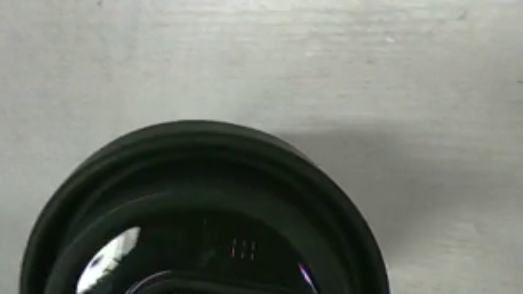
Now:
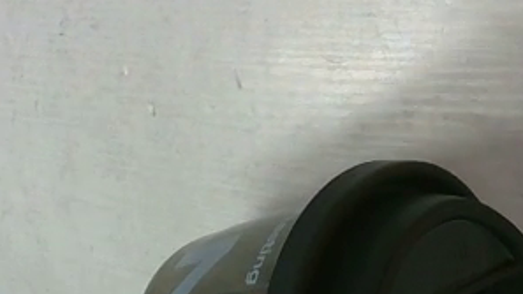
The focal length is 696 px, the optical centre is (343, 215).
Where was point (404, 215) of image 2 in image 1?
moved
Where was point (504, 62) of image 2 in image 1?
out of view
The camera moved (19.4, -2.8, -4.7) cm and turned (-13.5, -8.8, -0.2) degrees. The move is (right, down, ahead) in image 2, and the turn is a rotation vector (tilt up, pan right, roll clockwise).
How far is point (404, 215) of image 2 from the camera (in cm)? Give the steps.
In image 1: it moved, so can't triangulate
Depth ≈ 15.2 cm
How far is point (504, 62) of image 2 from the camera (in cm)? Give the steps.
In image 1: out of view, so can't triangulate
Depth ≈ 19.6 cm
